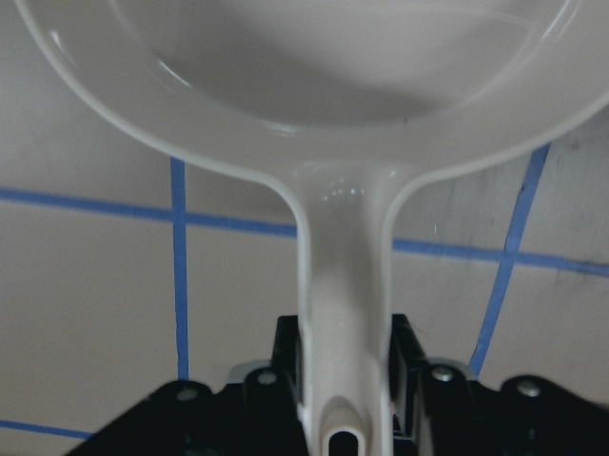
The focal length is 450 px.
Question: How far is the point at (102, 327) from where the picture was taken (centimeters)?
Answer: 36.5 cm

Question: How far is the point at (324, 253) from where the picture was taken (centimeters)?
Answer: 15.4 cm

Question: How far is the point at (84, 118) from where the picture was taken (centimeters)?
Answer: 29.5 cm

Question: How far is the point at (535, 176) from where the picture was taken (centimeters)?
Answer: 29.1 cm

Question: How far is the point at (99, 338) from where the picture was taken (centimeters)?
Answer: 37.1 cm

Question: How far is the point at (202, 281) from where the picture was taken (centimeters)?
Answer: 34.1 cm

